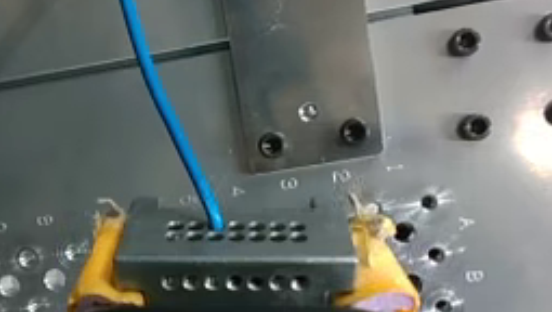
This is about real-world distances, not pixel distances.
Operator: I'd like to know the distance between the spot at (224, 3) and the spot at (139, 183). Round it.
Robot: 8 centimeters
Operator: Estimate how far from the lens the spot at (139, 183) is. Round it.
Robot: 25 centimeters
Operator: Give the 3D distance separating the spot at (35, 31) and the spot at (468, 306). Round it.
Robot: 20 centimeters
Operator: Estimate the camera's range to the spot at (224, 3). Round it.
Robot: 25 centimeters
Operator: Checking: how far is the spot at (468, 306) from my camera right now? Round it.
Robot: 25 centimeters
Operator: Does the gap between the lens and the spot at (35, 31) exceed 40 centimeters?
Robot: no
